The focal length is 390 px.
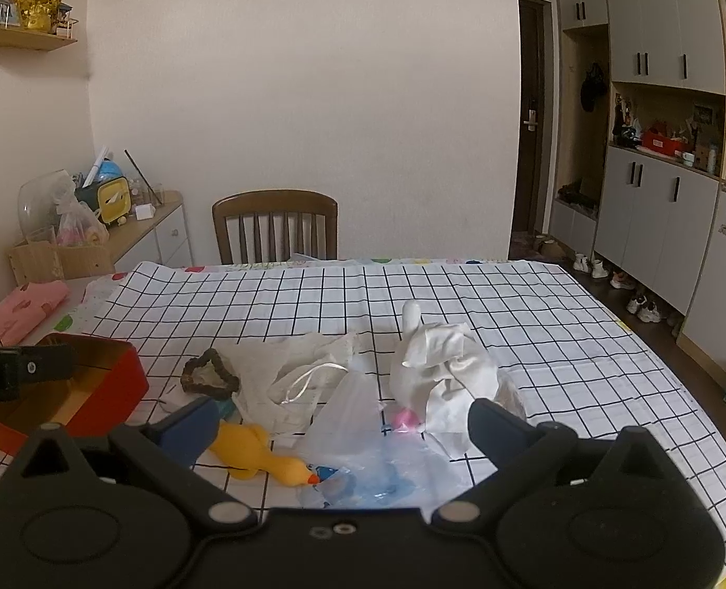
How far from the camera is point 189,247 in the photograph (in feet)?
4.587

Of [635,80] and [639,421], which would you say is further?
[635,80]

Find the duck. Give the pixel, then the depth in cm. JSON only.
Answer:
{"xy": [263, 458], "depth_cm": 33.6}

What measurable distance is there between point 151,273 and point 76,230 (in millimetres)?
344

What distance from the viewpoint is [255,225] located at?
136.9cm

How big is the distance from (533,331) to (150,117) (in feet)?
4.620

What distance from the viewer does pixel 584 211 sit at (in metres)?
2.645

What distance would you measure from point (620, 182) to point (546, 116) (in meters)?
0.981

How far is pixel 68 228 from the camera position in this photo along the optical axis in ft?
2.562

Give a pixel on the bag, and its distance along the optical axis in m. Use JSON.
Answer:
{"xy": [358, 461], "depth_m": 0.336}

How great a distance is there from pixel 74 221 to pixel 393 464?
3.184 ft

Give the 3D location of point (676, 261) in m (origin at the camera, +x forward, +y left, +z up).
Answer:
(1.735, -1.850, 0.215)

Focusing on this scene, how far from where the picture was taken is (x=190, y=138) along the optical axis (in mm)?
1245

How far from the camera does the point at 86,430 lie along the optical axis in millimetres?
316

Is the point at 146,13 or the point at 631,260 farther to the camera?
the point at 631,260

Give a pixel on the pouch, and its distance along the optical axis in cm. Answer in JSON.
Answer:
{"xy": [297, 372], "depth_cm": 43.7}

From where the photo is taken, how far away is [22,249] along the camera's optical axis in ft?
2.327

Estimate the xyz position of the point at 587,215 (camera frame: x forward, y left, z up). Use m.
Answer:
(2.594, -1.723, 0.620)

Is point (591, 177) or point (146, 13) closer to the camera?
point (146, 13)

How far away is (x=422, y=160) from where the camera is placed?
1.393 meters
